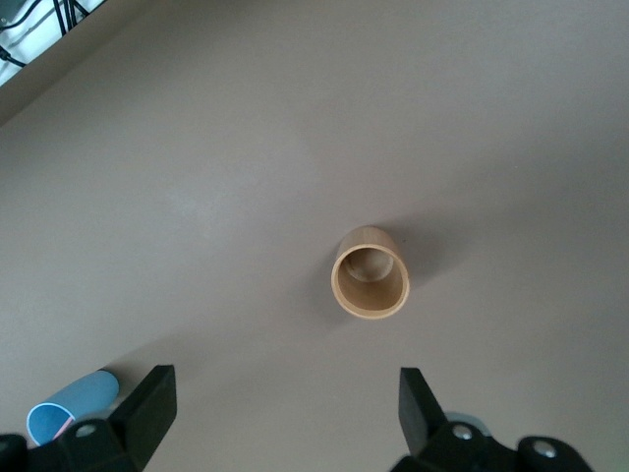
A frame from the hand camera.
* **can see the wooden cup:** yes
* **camera depth of the surface at [163, 237]:** 55.5 cm
* **the surface at [403, 240] depth from viewpoint:** 51.0 cm
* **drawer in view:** no
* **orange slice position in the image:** no orange slice visible
